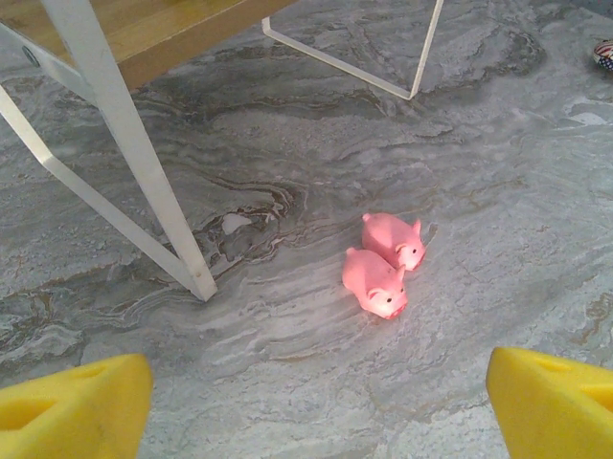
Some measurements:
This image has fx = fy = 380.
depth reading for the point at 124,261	10.4 inches
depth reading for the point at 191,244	7.9 inches
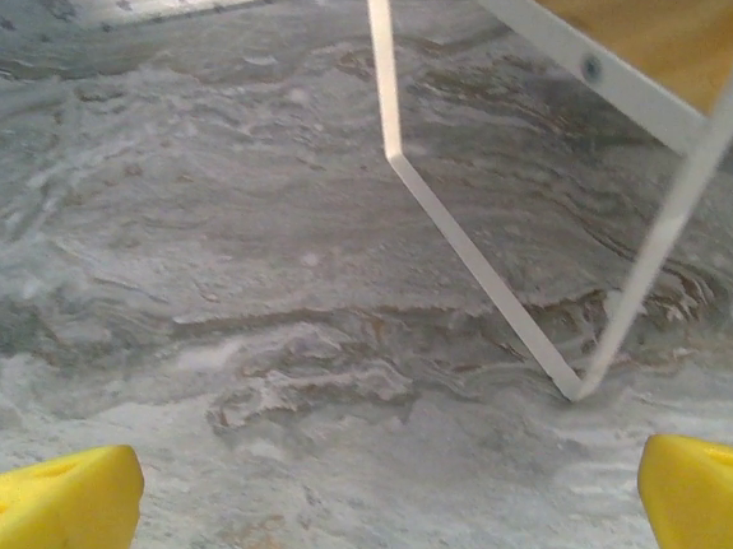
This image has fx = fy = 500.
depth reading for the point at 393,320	10.9 inches
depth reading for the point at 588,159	13.2 inches
